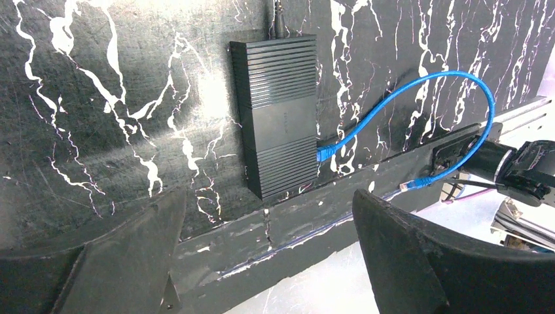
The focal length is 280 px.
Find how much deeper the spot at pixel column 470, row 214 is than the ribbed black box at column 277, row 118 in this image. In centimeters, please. 37.4 cm
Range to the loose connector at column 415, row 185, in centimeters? 42.3 cm
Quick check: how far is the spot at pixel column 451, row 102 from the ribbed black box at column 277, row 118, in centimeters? 32.1 cm
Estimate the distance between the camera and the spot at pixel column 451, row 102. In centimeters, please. 42.0 cm
